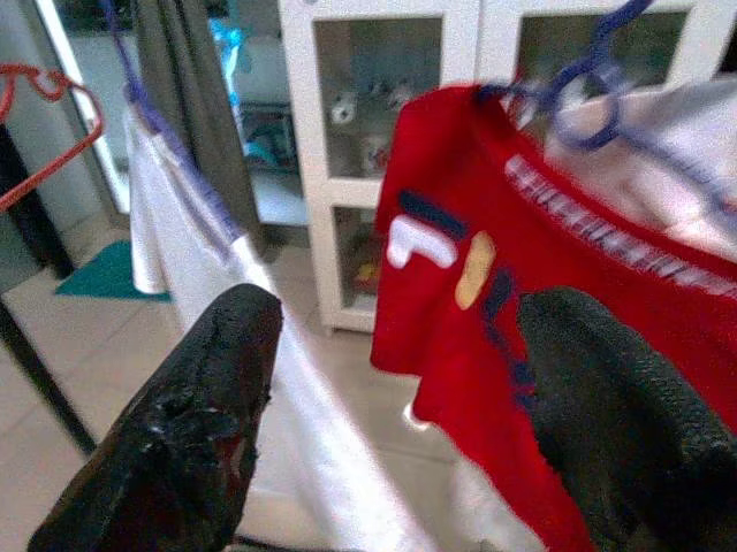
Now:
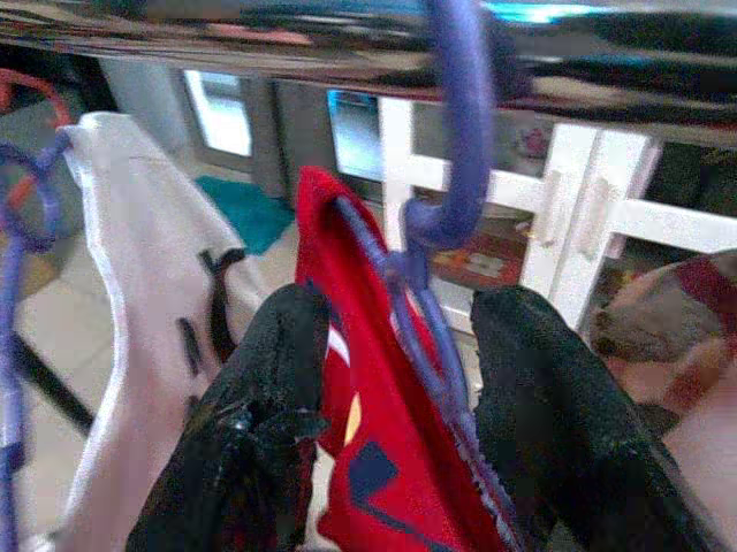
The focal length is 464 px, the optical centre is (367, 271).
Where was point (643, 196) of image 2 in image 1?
hidden
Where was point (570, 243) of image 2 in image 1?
hidden
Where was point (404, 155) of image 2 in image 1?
[321, 181]
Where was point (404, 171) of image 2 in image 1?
[324, 194]
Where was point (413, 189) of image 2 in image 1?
[334, 209]
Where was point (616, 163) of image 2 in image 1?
hidden
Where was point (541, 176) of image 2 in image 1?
hidden
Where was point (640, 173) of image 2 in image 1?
hidden
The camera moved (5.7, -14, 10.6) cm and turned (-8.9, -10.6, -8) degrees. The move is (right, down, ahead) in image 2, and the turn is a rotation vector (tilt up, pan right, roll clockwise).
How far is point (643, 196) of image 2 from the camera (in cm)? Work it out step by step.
Match in image 1: hidden, so can't triangulate
Depth by eye ≈ 73.7 cm
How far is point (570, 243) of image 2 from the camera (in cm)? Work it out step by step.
Match in image 1: hidden, so can't triangulate
Depth by eye ≈ 82.9 cm
